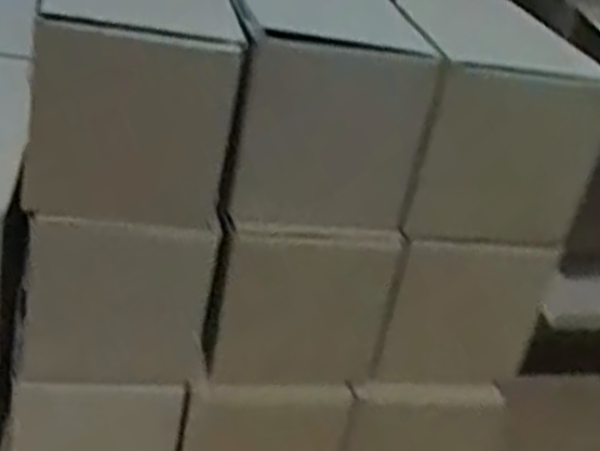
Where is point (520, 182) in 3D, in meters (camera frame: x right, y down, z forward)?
(0.111, -0.022, 0.436)

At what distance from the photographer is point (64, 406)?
0.46 m

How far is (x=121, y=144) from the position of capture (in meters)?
0.44

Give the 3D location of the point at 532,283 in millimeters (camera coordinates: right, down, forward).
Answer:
(128, 32, 480)

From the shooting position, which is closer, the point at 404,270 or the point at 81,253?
the point at 81,253

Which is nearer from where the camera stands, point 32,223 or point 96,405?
point 32,223

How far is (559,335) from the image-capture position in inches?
24.65

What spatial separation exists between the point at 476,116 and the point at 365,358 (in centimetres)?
15.6

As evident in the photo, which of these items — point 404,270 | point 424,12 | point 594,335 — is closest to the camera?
point 404,270

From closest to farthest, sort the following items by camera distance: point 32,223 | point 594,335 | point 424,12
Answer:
point 32,223 < point 424,12 < point 594,335

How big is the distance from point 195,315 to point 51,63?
0.498 feet

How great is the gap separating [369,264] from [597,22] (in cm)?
22.8

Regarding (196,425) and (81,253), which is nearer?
(81,253)

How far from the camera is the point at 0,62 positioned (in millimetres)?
561

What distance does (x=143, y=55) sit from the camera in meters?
0.39

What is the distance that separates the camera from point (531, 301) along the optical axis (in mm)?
489

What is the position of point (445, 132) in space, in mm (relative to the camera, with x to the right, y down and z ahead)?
(71, -45, 418)

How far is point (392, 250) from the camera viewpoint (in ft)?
1.48

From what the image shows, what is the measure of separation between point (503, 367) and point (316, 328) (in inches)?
5.02

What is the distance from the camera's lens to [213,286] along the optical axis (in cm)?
43.8

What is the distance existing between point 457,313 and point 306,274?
97 millimetres

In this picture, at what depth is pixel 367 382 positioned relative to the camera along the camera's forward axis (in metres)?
0.50

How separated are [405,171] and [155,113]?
0.13 m
